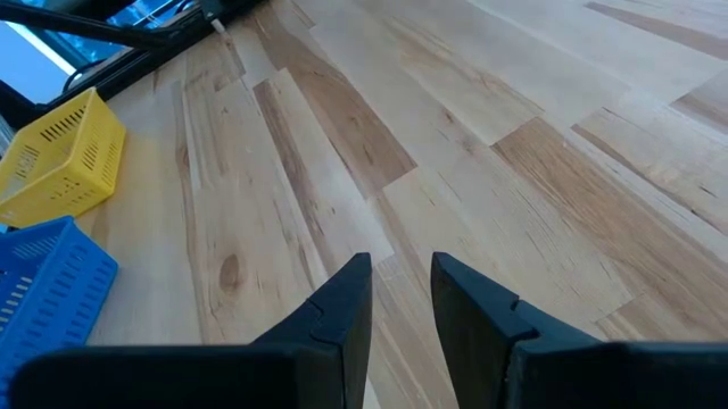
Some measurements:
> Quick one: depth of pixel x=341, y=94? (in inches) Leave out the unit.
13.2
> how far is pixel x=25, y=228 from pixel x=524, y=269 in real life
(in inches) Leave out the unit.
14.5
> how far away is pixel x=683, y=94 from pixel x=134, y=168
(in inches) Leave out the unit.
18.9
> Need depth of pixel x=134, y=168 from the camera. (in inches) Leave out the unit.
15.9
> Say the depth of pixel x=524, y=269. (in inches) Leave out the unit.
7.5
> For this image, determine the depth of pixel x=292, y=374. (in inches) Leave out the unit.
1.4
